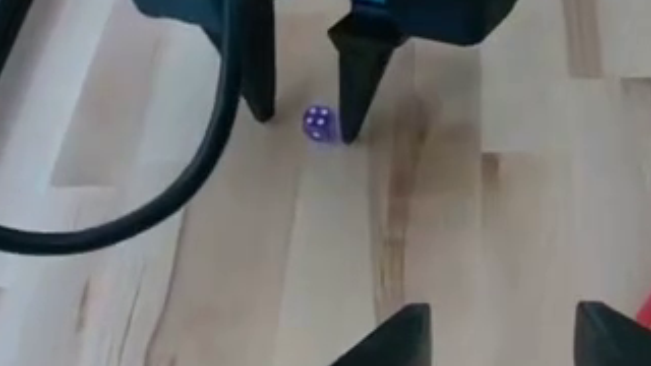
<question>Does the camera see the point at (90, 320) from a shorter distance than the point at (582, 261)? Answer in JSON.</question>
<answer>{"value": false}</answer>
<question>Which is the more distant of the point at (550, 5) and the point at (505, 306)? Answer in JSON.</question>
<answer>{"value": "point at (550, 5)"}</answer>
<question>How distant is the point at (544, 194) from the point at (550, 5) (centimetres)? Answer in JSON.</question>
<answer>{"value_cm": 12.0}</answer>
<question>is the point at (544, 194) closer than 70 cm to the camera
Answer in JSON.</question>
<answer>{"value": true}</answer>
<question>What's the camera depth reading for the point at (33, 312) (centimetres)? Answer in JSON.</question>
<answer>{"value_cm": 32.6}</answer>
